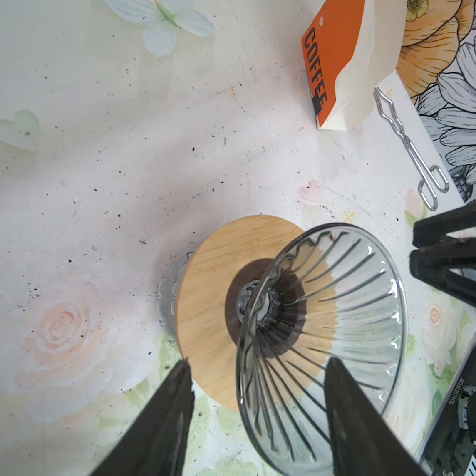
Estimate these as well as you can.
If the end effector travels 2 inches straight along where it's pointed, does it stop short of the round wooden collar @ x=232, y=258? (yes/no)
Yes.

Is the round wooden collar @ x=232, y=258 right of the gripper or left of it?
Left.

